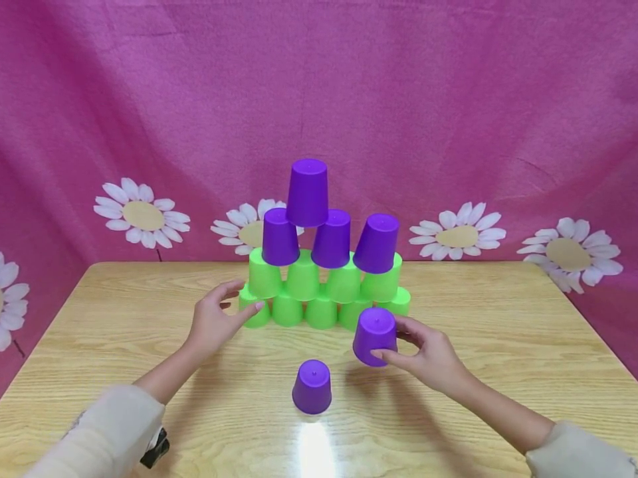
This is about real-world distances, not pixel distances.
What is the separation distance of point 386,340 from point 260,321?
258mm

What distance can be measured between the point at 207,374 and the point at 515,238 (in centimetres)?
64.9

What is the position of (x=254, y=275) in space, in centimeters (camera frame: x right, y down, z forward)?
(-10.5, 6.6, 53.1)

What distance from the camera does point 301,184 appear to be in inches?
16.56

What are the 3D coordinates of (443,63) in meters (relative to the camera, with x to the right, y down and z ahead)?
(0.157, -0.249, 0.446)

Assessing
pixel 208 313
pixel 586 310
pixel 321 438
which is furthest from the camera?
pixel 586 310

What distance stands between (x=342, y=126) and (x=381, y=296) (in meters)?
0.311

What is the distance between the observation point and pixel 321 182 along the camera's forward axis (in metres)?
0.422

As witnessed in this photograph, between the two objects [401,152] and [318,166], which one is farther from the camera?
[401,152]

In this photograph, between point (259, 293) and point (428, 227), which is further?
point (428, 227)

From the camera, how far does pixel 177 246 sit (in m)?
0.684

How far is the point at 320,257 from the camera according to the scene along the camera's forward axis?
503 millimetres

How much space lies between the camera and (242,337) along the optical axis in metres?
0.585

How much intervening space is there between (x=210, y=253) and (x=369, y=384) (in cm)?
41.8

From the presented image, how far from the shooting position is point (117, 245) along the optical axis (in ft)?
2.194

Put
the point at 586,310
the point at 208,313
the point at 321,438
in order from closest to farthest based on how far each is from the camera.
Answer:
the point at 208,313, the point at 321,438, the point at 586,310

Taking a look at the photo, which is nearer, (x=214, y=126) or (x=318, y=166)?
(x=318, y=166)

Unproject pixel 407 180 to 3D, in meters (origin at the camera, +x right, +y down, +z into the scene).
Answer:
(0.149, -0.112, 0.592)

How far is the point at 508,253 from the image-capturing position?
75.4cm

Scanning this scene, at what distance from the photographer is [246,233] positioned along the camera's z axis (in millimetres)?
643

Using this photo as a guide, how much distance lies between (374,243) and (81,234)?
0.580 meters

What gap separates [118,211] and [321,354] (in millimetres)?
480

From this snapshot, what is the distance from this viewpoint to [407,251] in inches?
29.44
